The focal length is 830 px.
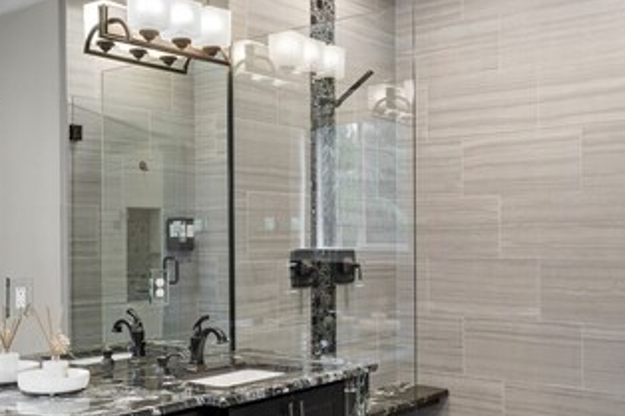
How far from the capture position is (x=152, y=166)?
3567mm

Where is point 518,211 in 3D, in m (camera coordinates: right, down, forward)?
(1.05, 0.03, 4.41)

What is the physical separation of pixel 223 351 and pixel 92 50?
1.44 meters

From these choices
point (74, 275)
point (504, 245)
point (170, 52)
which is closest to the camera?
point (74, 275)

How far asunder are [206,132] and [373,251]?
93 centimetres

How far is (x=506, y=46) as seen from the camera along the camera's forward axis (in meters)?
4.50

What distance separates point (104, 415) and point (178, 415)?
1.05 feet

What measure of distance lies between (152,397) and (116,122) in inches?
48.8

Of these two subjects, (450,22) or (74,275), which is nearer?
(74,275)

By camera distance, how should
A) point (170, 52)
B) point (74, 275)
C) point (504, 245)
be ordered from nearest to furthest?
point (74, 275) → point (170, 52) → point (504, 245)

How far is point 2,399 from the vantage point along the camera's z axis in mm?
2524

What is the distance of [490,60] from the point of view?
4.54 metres

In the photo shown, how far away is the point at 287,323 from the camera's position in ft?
12.6

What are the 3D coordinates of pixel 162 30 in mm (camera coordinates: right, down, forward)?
(-638, -744, 3516)

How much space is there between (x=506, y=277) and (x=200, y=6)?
2098 millimetres

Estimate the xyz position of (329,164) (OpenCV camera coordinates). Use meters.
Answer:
(0.07, -0.19, 3.82)

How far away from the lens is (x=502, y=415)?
4412 millimetres

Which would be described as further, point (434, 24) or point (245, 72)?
point (434, 24)

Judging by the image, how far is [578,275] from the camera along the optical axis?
4.19 m

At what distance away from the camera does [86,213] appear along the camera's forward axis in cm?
314

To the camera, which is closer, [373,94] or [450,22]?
[373,94]

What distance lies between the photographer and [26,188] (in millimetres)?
2827

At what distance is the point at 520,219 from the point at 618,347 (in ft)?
2.59
